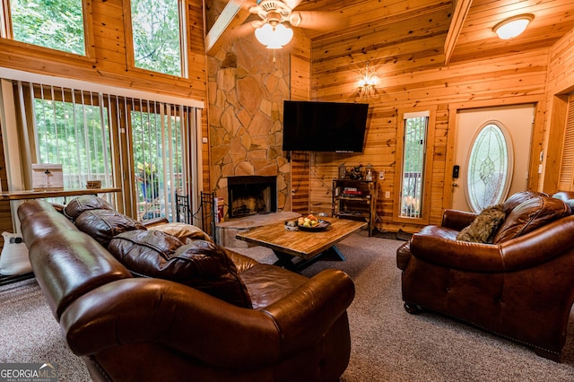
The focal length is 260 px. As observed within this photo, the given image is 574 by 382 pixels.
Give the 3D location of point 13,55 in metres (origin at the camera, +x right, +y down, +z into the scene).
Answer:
(-2.90, -1.44, 2.77)

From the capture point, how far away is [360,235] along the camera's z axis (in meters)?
4.61

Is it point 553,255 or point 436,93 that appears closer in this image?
point 553,255

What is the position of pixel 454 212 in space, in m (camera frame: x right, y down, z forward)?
(1.96, 0.25, 3.07)

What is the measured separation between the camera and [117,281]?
72 centimetres

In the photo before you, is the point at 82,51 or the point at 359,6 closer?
the point at 82,51

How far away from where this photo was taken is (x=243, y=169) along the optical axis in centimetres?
466

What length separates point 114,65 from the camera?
338 centimetres

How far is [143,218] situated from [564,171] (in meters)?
5.54

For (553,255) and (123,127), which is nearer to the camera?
(553,255)

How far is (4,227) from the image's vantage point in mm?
2893

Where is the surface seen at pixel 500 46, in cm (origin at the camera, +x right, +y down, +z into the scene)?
(292, -198, 359)

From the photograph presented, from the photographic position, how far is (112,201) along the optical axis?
3467mm

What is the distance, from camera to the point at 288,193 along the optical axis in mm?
5254

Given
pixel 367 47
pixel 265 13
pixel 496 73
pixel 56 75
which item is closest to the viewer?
pixel 265 13

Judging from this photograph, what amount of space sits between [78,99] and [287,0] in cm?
272

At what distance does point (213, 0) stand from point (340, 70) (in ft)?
8.18

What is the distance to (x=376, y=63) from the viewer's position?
15.5 feet

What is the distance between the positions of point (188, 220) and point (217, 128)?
5.10ft

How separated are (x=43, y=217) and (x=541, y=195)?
11.0ft

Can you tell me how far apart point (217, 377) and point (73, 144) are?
3.46 metres

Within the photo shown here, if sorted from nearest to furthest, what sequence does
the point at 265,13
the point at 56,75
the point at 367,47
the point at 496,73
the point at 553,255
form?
the point at 553,255 → the point at 265,13 → the point at 56,75 → the point at 496,73 → the point at 367,47

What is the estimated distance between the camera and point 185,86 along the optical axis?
4004 mm
